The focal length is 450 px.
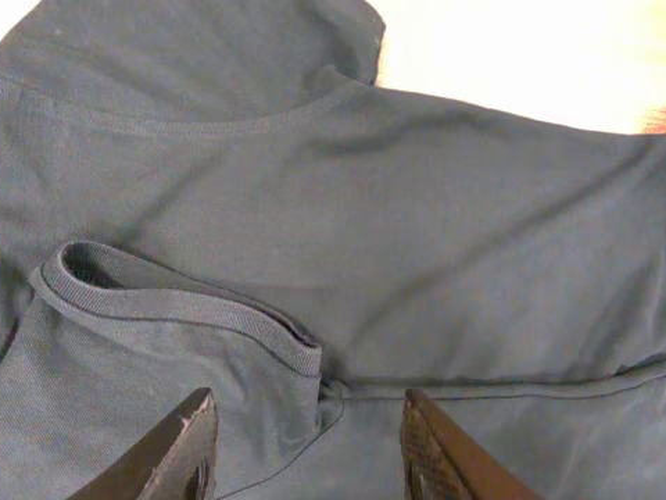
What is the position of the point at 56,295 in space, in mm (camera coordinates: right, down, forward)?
(-126, 21, 198)

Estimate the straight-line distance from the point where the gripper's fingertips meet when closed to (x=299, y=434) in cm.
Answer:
16.4

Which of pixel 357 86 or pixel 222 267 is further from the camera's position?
pixel 357 86

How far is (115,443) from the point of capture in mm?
215

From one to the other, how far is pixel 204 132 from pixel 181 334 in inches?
4.22

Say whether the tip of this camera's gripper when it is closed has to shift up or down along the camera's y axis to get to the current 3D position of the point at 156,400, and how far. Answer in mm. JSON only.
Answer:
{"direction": "down", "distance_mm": 42}

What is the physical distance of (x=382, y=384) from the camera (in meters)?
0.268

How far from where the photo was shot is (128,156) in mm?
225

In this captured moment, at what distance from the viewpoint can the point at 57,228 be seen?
0.212 meters

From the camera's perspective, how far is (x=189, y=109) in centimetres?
23.7

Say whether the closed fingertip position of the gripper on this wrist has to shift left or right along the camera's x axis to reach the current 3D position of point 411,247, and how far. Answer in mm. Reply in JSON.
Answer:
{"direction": "right", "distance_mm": 53}

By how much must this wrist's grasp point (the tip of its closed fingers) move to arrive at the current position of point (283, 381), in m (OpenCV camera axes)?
(-0.021, 0.036, 0.145)

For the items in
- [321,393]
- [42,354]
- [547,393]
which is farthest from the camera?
[547,393]

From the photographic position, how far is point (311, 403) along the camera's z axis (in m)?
0.236

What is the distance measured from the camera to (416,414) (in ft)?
0.271

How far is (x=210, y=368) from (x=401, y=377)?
114 mm

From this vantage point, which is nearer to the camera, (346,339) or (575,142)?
(346,339)

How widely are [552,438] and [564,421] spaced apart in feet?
0.047

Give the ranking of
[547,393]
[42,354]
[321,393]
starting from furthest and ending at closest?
[547,393] → [321,393] → [42,354]

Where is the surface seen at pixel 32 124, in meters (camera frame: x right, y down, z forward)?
(-0.145, -0.061, 0.210)

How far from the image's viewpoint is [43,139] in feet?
0.694

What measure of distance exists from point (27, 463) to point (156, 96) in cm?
18.9

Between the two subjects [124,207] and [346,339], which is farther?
[346,339]

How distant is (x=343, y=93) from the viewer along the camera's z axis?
0.883ft

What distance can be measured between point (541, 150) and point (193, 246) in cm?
24.5

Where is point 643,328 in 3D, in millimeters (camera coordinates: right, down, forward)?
(233, 59, 347)

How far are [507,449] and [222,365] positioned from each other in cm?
19.5
